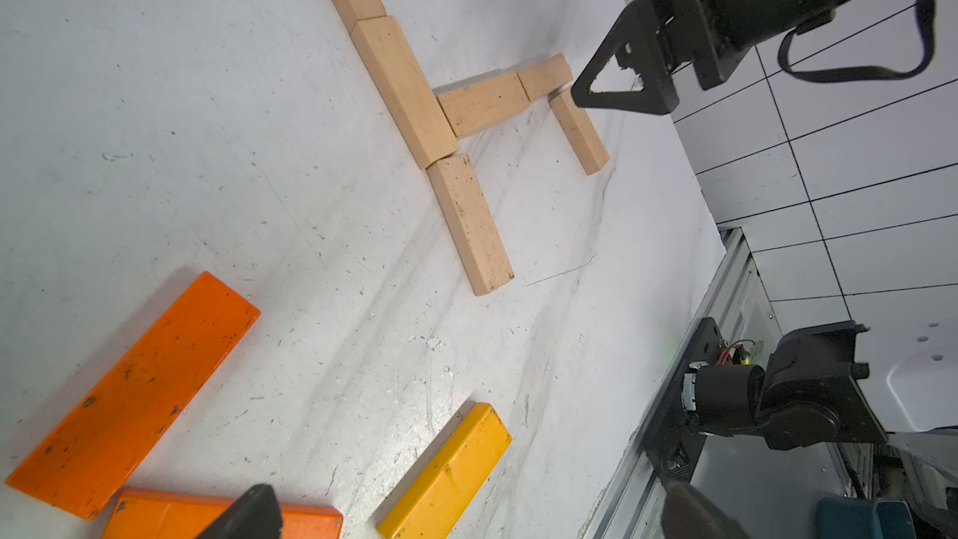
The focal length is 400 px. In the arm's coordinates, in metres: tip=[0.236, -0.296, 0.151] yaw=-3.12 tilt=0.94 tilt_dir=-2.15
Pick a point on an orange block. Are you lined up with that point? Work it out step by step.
Orange block: pixel (75, 470)
Spot straight below the gripper: (301, 445)
Error right in the image ≈ -0.080 m
Error up in the image ≈ 0.000 m
Image right, in the arm's axes = (cos(yaw), sin(yaw)) = (cos(-3.12), sin(-3.12)) = (-1.000, -0.022)
Image up, in the arm's axes = (-sin(yaw), cos(yaw)) = (0.022, -1.000)
Move = error right · image right + error up · image up = -0.080 · (-1.000, -0.022) + 0.000 · (0.022, -1.000) = (0.080, 0.002) m
Goal = tip + move = (0.236, -0.296) + (0.080, 0.002) = (0.316, -0.294) m
Length of the move = √(0.080² + 0.002²) = 0.080 m
Lined up (within 0.02 m)? 0.080 ≥ 0.02, so no
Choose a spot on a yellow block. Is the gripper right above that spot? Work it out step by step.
Yellow block: pixel (416, 527)
Spot straight below the gripper: (301, 445)
Error right in the image ≈ 0.059 m
Error up in the image ≈ -0.040 m
Image right, in the arm's axes = (cos(yaw), sin(yaw)) = (cos(-3.12), sin(-3.12)) = (-1.000, -0.022)
Image up, in the arm's axes = (-sin(yaw), cos(yaw)) = (0.022, -1.000)
Move = error right · image right + error up · image up = 0.059 · (-1.000, -0.022) + (-0.040) · (0.022, -1.000) = (-0.060, 0.039) m
Goal = tip + move = (0.236, -0.296) + (-0.060, 0.039) = (0.176, -0.257) m
Length of the move = √((-0.060)² + 0.039²) = 0.072 m
Lined up (within 0.02 m)? 0.072 ≥ 0.02, so no
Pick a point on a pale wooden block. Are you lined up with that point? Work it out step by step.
Pale wooden block: pixel (452, 176)
Spot straight below the gripper: (301, 445)
Error right in the image ≈ 0.077 m
Error up in the image ≈ 0.152 m
Image right, in the arm's axes = (cos(yaw), sin(yaw)) = (cos(-3.12), sin(-3.12)) = (-1.000, -0.022)
Image up, in the arm's axes = (-sin(yaw), cos(yaw)) = (0.022, -1.000)
Move = error right · image right + error up · image up = 0.077 · (-1.000, -0.022) + 0.152 · (0.022, -1.000) = (-0.074, -0.154) m
Goal = tip + move = (0.236, -0.296) + (-0.074, -0.154) = (0.162, -0.450) m
Length of the move = √((-0.074)² + (-0.154)²) = 0.171 m
Lined up (within 0.02 m)? 0.171 ≥ 0.02, so no
